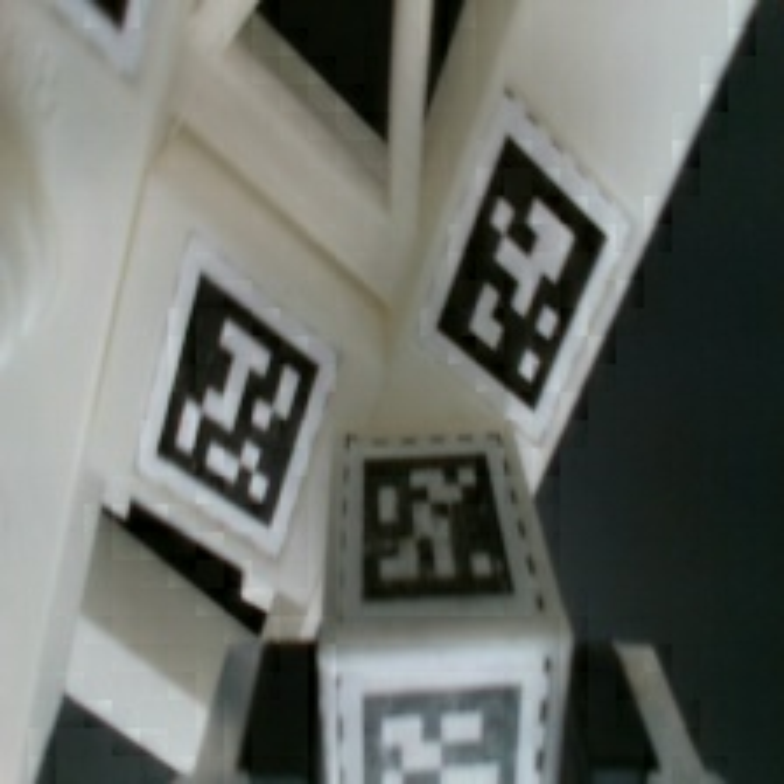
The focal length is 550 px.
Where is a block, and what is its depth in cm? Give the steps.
Position in the image: (446, 642)
Edges: (327, 609), (561, 609)
Span in the image = 561 − 327 = 234 px
Real span ≈ 2.9 cm
Distance = focal length × real span ÷ span in the image = 550 × 2.9 ÷ 234 = 6.8 cm
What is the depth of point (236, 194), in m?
0.090
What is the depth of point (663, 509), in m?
0.220
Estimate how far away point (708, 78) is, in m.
0.086
